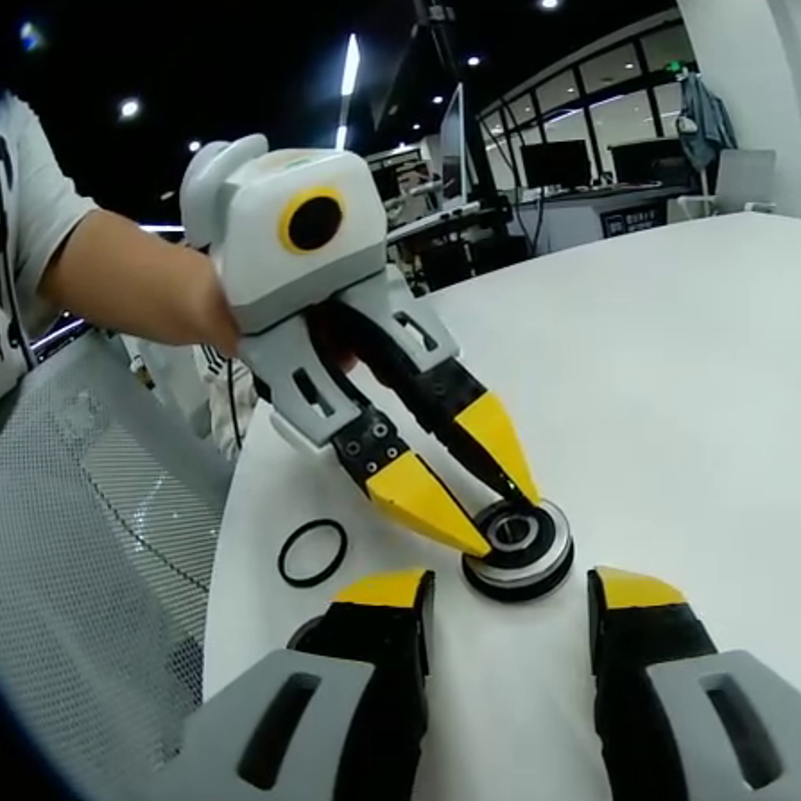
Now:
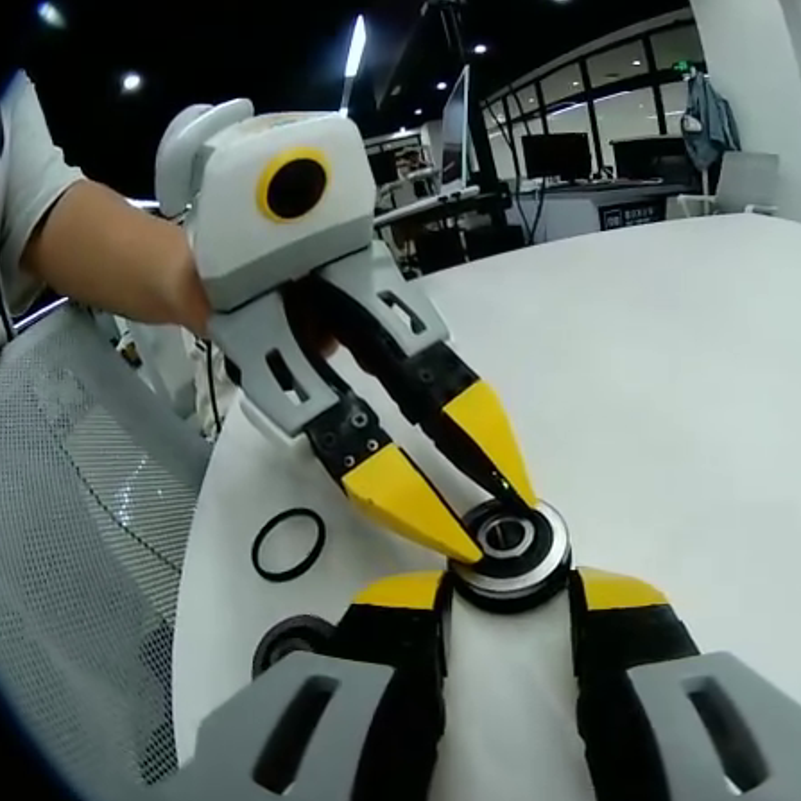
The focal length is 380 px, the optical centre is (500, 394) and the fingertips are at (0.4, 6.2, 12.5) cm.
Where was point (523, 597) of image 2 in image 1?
[528, 586]
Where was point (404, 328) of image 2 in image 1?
[417, 346]
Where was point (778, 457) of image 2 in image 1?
[775, 455]
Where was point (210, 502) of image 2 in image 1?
[236, 514]
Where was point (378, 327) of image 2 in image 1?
[394, 345]
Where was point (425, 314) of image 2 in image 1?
[436, 332]
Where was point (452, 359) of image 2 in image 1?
[462, 373]
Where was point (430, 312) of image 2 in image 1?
[441, 330]
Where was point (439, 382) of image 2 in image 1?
[451, 395]
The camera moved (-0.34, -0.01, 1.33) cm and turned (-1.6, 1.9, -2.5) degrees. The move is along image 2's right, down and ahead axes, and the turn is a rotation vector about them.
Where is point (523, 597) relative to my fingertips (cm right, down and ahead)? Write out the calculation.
Match in image 1: (528, 586)
Lens distortion: large, but it has little effect on this depth
Without the rotation = (528, 586) rotated by (1.6, -1.9, 2.5) degrees = (507, 573)
Disparity in y = 573 - 597 = -24 px
Pixels from centre = 573 - 394 = 179 px
Depth = (focal length * move down - pixels from centre * move ahead) / disparity = (380 * (-0.01) - 179 * 1.33) / (-24) = (-3.8 - 238.07) / (-24) = -241.87 / (-24) = 10.1 cm
Right of the camera ~ 0.7 cm
Down from the camera ~ 6.0 cm
Offset = (right, down, depth) - fingertips = (0.7, 6.0, 10.1) - (0.4, 6.2, 12.5) = (0.3, -0.2, -2.4) cm
Would closing now pinch that exact spot? yes
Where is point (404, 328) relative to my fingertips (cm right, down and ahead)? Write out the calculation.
Match in image 1: (417, 346)
Lens distortion: small
Without the rotation = (417, 346) rotated by (1.6, -1.9, 2.5) degrees = (406, 331)
Disparity in y = 331 - 328 = 3 px, too small to triangulate
Depth by eye ~ 13.6 cm
Right of the camera ~ -3.6 cm
Down from the camera ~ -2.4 cm
Offset = (right, down, depth) - fingertips = (-3.6, -2.4, 13.6) - (0.4, 6.2, 12.5) = (-4.0, -8.6, 1.1) cm
Would closing now pinch that exact spot? no
